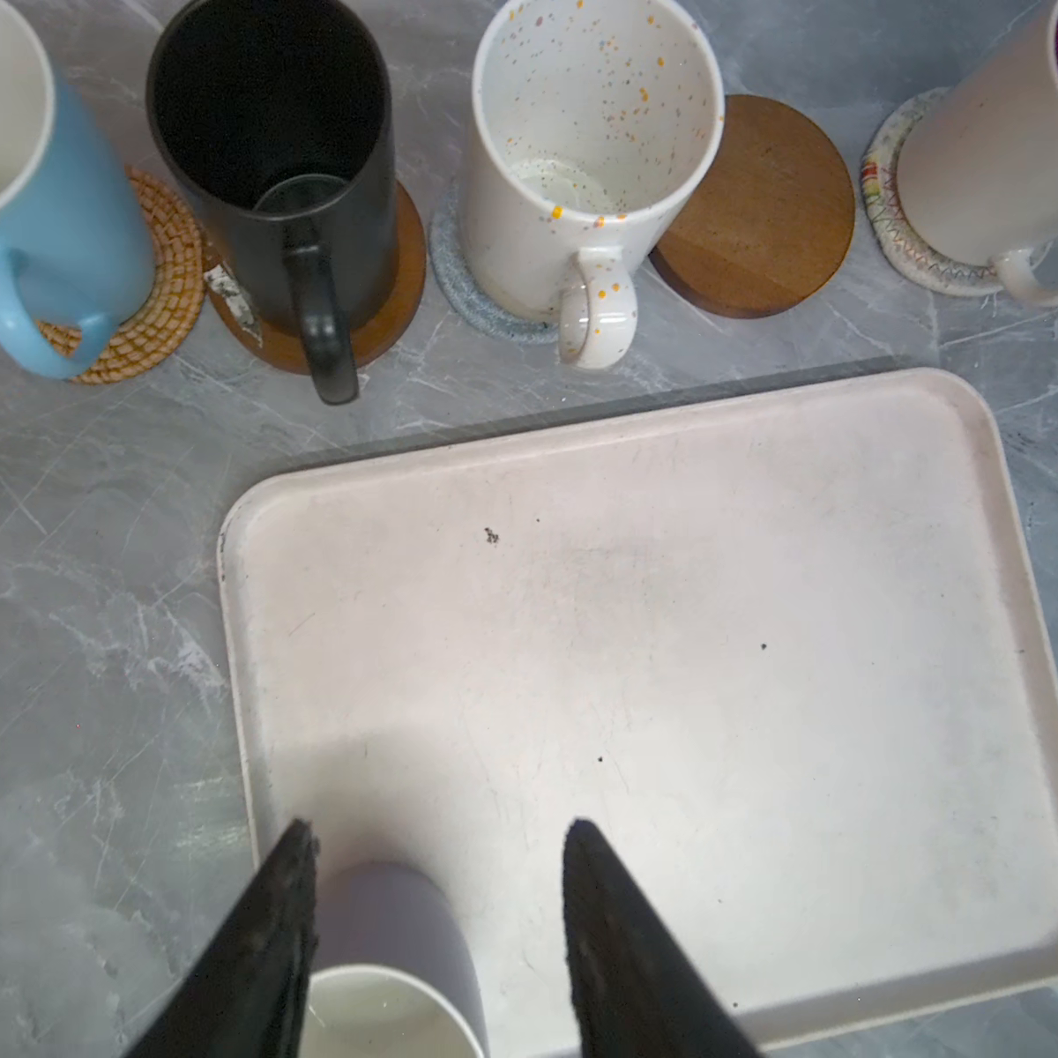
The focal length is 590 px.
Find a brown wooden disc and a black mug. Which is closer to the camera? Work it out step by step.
Brown wooden disc: at (754, 244), depth: about 29.9 cm
Black mug: at (265, 82), depth: about 23.1 cm
Compare the depths: 23.1 < 29.9
Closer to the camera: black mug
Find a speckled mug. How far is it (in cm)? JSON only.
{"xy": [595, 85], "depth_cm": 24.9}
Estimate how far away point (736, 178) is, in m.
0.302
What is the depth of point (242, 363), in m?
0.296
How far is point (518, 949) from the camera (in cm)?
27.0
